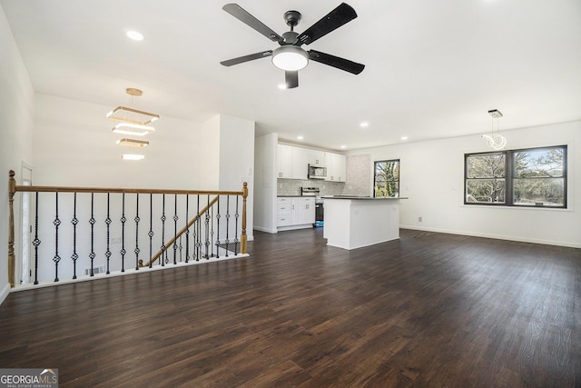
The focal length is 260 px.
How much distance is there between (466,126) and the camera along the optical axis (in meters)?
5.96

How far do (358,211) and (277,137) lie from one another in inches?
125

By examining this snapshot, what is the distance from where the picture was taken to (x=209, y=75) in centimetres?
360

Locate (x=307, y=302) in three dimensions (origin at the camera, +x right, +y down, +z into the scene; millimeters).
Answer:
(167, 1074, 2576)

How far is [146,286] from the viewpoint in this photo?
2.87 m

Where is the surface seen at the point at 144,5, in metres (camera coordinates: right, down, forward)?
(-1.27, -1.64, 2.27)

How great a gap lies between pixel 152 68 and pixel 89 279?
8.90 feet

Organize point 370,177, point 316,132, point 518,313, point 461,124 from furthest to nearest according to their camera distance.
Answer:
point 370,177
point 316,132
point 461,124
point 518,313

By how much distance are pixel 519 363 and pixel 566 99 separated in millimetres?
4697

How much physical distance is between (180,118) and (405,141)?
20.5ft

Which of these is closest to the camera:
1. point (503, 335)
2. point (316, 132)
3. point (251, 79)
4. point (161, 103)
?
point (503, 335)

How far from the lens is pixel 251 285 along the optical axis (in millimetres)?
2982

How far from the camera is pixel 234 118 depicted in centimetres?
566

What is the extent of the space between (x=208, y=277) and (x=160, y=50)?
2.74 metres

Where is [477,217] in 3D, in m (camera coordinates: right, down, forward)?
(4.80, 0.60, 6.64)

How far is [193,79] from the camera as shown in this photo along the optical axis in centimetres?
372

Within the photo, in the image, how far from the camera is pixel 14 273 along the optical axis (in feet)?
8.98

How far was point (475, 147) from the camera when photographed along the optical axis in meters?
6.65

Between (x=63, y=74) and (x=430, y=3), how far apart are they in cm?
465

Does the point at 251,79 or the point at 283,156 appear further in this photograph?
the point at 283,156

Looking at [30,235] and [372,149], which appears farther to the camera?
[372,149]

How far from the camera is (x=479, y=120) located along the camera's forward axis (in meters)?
5.46

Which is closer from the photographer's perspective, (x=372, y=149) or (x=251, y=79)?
(x=251, y=79)
